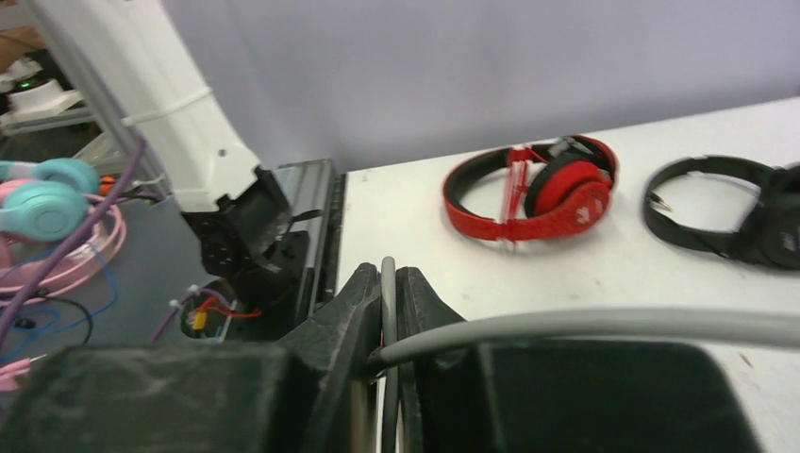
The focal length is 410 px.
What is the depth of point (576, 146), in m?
0.464
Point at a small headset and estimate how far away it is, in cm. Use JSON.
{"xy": [45, 203], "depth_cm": 53.3}
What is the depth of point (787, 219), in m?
0.357
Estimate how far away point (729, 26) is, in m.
0.568
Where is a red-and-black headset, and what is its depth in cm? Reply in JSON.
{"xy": [568, 192], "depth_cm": 41.7}
